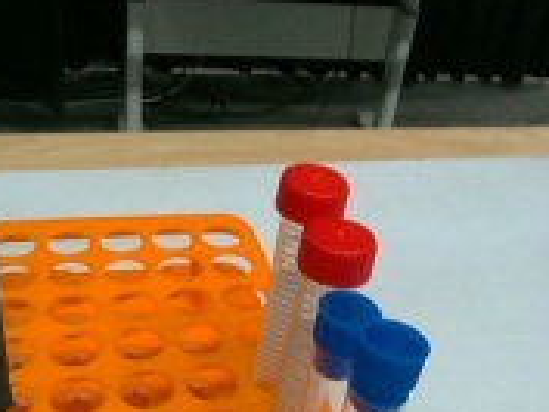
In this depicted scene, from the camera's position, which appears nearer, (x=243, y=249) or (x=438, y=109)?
(x=243, y=249)

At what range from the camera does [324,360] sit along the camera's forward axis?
6.78 inches

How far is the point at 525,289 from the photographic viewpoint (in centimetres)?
39.0

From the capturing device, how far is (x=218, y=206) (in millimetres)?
424

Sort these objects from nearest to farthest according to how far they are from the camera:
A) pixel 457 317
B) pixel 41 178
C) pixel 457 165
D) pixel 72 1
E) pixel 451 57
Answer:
1. pixel 457 317
2. pixel 41 178
3. pixel 457 165
4. pixel 72 1
5. pixel 451 57

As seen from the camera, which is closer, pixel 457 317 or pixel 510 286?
pixel 457 317

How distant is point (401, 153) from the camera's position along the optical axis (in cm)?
57.7

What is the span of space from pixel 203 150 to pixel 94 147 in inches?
3.24

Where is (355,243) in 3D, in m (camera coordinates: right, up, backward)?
(0.021, -0.010, -0.178)

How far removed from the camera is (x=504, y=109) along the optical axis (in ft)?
7.958

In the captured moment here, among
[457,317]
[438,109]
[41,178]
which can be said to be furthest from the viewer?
[438,109]

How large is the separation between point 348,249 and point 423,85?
97.22 inches

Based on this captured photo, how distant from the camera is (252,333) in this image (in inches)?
10.18

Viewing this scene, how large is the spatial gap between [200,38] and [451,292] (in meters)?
1.538

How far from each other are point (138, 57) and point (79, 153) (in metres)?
1.282

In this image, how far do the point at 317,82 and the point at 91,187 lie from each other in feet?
6.662

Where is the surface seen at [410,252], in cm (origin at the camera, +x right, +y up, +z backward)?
(8.3, -2.8, -40.8)

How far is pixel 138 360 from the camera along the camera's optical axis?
0.232 m

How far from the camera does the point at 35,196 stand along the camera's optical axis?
15.89 inches

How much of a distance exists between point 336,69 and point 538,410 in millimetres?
2177

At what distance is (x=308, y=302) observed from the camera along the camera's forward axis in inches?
7.25

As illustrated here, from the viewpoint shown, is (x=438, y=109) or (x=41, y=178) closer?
(x=41, y=178)

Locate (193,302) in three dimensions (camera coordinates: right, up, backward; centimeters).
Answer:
(-3.3, -3.9, -27.3)
